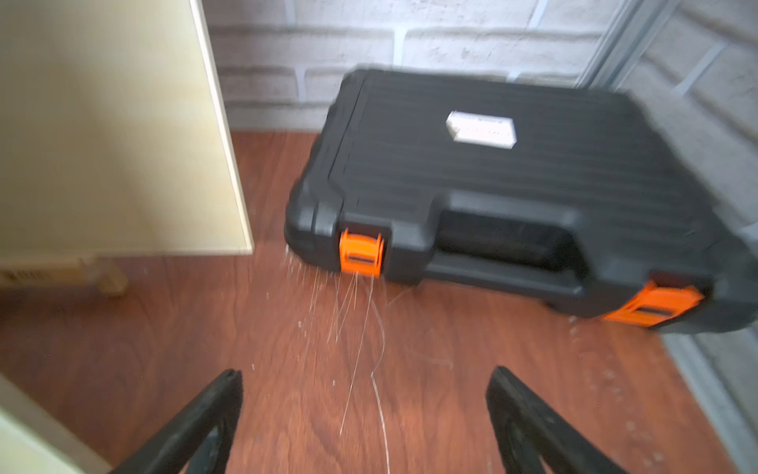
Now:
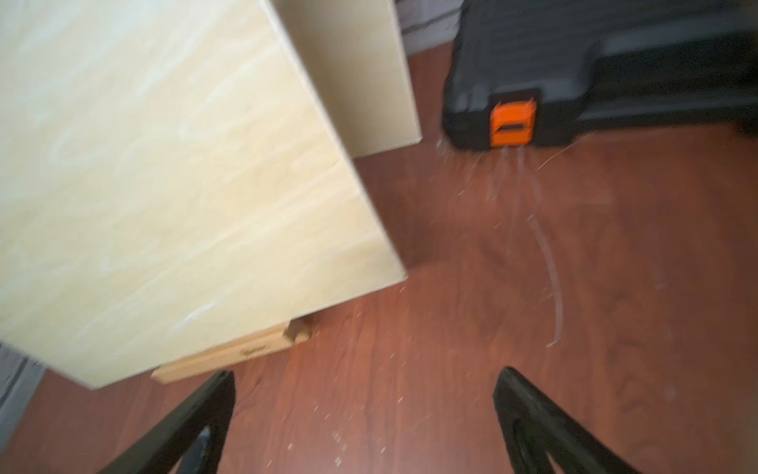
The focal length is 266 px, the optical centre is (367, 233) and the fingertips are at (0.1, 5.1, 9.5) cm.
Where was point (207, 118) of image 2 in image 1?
out of view
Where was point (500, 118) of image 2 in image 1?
[347, 248]
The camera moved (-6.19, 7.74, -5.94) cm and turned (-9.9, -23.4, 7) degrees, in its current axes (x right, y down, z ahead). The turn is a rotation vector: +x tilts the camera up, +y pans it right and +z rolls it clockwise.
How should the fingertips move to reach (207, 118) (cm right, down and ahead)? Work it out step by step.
In image 1: out of view, so can't triangulate
Estimated depth: about 15.2 cm
Right of the camera: about -9.1 cm
Down from the camera: about -6.1 cm
Offset = (right, down, depth) - fingertips = (-9.1, -6.1, 15.2) - (0.1, 5.1, 9.5) = (-9.2, -11.2, 5.7) cm
Between the fingers? no
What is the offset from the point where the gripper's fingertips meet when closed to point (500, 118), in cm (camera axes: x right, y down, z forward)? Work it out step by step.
In image 1: (347, 248)
Lens distortion: small, but non-square pixels can throw off triangulation
Estimated depth: about 26.7 cm
Right of the camera: about 13.5 cm
Down from the camera: about -10.8 cm
Offset = (right, down, depth) - fingertips = (13.5, -10.8, 26.7) - (0.1, 5.1, 9.5) = (13.4, -15.9, 17.2) cm
Between the fingers? no
